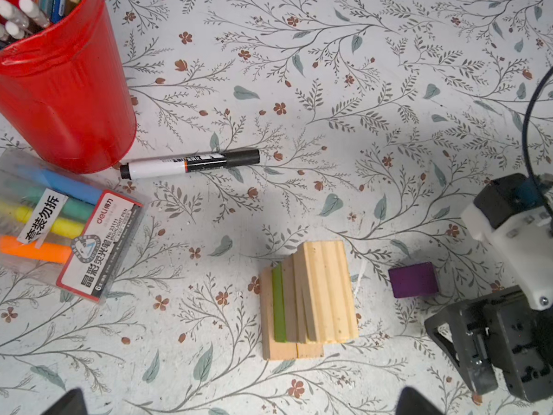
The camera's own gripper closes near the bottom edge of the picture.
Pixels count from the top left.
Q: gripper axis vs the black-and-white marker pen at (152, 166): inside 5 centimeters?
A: Nope.
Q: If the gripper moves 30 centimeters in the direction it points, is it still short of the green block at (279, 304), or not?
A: Nope.
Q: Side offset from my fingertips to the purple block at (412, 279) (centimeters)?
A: 18.1 centimeters right.
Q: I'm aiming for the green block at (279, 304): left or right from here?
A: Right.
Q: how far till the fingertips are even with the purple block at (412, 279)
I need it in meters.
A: ~0.205 meters.
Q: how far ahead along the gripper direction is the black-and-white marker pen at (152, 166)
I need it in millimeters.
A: ~249 millimeters.
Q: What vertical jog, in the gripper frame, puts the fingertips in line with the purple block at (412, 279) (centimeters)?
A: 10.3 centimeters down.
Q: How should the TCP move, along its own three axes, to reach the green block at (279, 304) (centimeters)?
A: 3.5 centimeters right, 8.4 centimeters down and 14.8 centimeters forward.
